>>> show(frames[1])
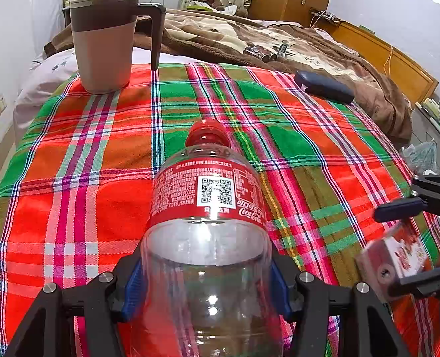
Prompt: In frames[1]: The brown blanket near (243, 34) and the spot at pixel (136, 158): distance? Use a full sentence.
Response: Taking depth into account, the brown blanket near (243, 34) and the spot at pixel (136, 158) are 41.9 inches apart.

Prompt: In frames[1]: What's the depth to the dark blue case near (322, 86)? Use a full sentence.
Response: The photo places the dark blue case near (322, 86) at a depth of 12.4 inches.

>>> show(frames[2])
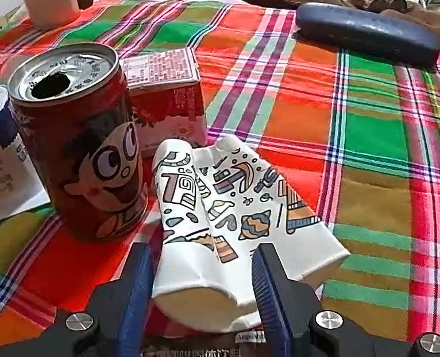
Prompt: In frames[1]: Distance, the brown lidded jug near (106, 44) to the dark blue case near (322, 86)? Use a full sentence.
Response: The 3D distance between the brown lidded jug near (106, 44) and the dark blue case near (322, 86) comes to 13.7 inches.

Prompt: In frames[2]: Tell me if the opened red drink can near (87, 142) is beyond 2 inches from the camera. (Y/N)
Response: Y

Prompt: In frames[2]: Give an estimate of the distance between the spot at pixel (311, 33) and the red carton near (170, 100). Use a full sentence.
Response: The direct distance between the spot at pixel (311, 33) and the red carton near (170, 100) works out to 7.8 inches.

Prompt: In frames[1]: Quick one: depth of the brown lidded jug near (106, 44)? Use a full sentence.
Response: The estimated depth of the brown lidded jug near (106, 44) from the camera is 6.6 inches.

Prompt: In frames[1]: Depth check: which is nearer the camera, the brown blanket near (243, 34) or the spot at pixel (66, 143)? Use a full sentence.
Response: Between the brown blanket near (243, 34) and the spot at pixel (66, 143), the one closer to the camera is the spot at pixel (66, 143).

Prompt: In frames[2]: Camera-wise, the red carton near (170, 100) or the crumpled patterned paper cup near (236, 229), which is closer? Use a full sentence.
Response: Of the red carton near (170, 100) and the crumpled patterned paper cup near (236, 229), the shallower in depth is the crumpled patterned paper cup.

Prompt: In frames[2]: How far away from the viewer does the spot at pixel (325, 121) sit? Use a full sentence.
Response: From where the picture was taken, the spot at pixel (325, 121) is about 8.9 inches away.

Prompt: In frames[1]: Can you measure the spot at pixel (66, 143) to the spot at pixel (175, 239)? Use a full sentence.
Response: The actual distance between the spot at pixel (66, 143) and the spot at pixel (175, 239) is close to 6.5 inches.

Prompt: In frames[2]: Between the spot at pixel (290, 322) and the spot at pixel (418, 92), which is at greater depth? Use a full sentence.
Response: As for the spot at pixel (290, 322) and the spot at pixel (418, 92), the farther away is the spot at pixel (418, 92).

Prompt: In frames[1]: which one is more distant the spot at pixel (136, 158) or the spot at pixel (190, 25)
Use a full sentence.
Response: Checking the spot at pixel (136, 158) against the spot at pixel (190, 25), the farther from the camera turns out to be the spot at pixel (190, 25).

